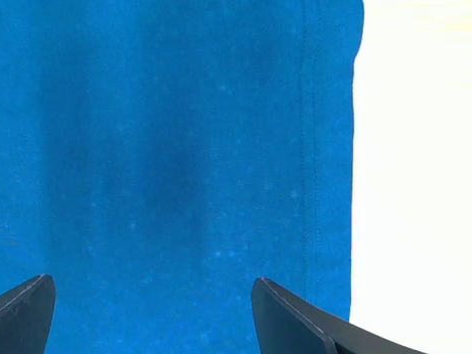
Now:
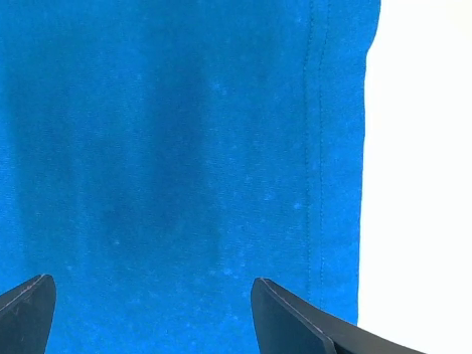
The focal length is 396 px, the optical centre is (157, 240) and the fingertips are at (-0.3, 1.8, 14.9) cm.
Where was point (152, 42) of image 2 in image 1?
[167, 50]
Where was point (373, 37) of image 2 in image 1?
[358, 47]
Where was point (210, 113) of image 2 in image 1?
[217, 111]
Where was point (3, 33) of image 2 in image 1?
[41, 40]
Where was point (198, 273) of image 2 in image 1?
[205, 254]
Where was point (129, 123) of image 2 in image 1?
[146, 119]
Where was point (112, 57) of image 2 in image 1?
[132, 62]
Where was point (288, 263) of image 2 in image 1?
[286, 248]
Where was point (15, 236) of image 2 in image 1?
[42, 218]
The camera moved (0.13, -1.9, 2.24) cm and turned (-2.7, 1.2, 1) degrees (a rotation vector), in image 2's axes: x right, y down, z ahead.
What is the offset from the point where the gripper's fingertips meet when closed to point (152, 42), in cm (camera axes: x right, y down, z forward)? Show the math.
Same point in image 1: (167, 50)
Lens distortion: small
With the camera's turn undone = (167, 50) rotated by (2.7, -1.2, -1) degrees = (155, 26)
Shift in y = 26 - 42 = -16 px
Pixels from centre = 26 - 240 = -214 px
Depth = (focal length * move down - pixels from centre * move ahead) / shift = (396 * (-1.9) - (-214) * 2.24) / (-16) = (-752.4 - (-479.36)) / (-16) = -273.04 / (-16) = 17.1 cm
Right of the camera ≈ -0.2 cm
Down from the camera ≈ -8.7 cm
From the fingertips = (right, down, depth) - fingertips = (-0.2, -8.7, 17.1) - (-0.3, 1.8, 14.9) = (0.1, -10.5, 2.2) cm
If I closed now, would that point be between the fingertips? no
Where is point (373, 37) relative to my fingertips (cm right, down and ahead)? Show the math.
Same point in image 1: (358, 47)
Lens distortion: small
With the camera's turn undone = (358, 47) rotated by (2.7, -1.2, -1) degrees = (349, 22)
Shift in x = 349 - 373 = -24 px
Pixels from centre = 349 - 157 = 192 px
Depth = (focal length * move right - pixels from centre * move ahead) / shift = (396 * 0.13 - 192 * 2.24) / (-24) = (51.48 - 430.08) / (-24) = -378.6 / (-24) = 15.8 cm
Right of the camera = (x - centre x) * depth / focal length = (373 - 157) * 15.8 / 396 = 8.6 cm
Down from the camera = (y - centre y) * depth / focal length = (37 - 240) * 15.8 / 396 = -8.1 cm
From the fingertips = (right, down, depth) - fingertips = (8.6, -8.1, 15.8) - (-0.3, 1.8, 14.9) = (8.9, -9.9, 0.9) cm
If I closed now, would that point be between the fingertips? no
